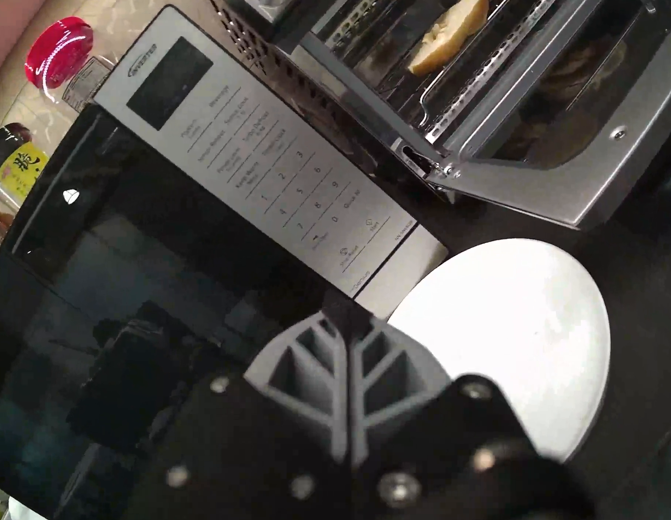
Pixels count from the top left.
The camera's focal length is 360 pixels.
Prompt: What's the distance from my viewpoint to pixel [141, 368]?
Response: Roughly 28.9 centimeters.

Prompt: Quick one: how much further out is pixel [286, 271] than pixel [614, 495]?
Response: Roughly 15.8 centimeters.

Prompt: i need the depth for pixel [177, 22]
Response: It's roughly 21.6 centimeters from the lens.

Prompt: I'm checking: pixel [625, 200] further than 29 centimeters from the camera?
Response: No

